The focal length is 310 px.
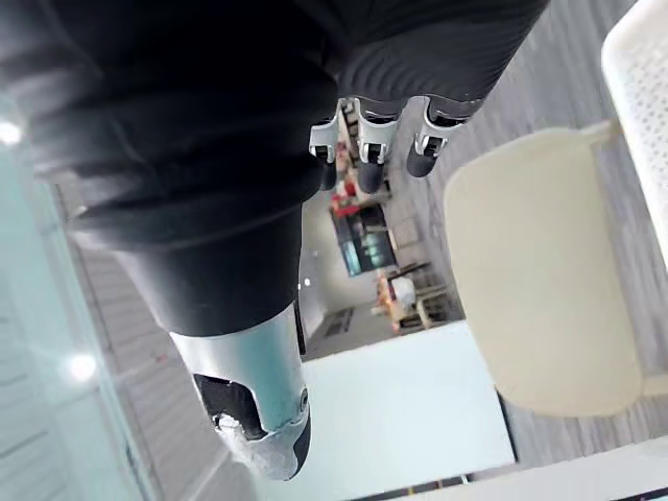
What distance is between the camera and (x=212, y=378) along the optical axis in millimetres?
67

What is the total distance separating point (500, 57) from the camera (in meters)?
0.083

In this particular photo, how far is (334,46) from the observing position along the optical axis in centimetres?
5.8

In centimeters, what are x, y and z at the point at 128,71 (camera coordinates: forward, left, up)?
(3.8, 2.4, 2.3)

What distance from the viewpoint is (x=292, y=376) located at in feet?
0.245

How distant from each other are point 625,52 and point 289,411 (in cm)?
45.1

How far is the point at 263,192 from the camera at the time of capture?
53mm

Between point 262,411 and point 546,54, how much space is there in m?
1.307

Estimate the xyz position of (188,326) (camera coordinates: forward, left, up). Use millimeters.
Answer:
(61, 27, -12)

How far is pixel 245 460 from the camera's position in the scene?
0.079m

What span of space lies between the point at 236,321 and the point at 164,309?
0.045ft

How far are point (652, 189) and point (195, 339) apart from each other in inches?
18.29

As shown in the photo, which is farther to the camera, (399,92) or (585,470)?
(585,470)

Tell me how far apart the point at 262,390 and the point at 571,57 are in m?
1.236

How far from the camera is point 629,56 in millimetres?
307

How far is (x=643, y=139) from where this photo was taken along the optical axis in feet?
1.076

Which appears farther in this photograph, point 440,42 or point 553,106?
point 553,106

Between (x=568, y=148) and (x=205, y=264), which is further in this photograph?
(x=568, y=148)

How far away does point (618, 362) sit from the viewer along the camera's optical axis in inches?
15.27

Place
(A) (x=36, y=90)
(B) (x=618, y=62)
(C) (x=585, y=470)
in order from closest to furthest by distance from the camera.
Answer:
(A) (x=36, y=90) → (B) (x=618, y=62) → (C) (x=585, y=470)

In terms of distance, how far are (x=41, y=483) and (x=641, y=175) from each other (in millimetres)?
2717

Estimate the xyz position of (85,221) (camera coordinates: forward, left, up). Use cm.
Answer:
(5.0, 3.9, 0.7)

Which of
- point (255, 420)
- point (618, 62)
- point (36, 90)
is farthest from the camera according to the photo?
point (618, 62)
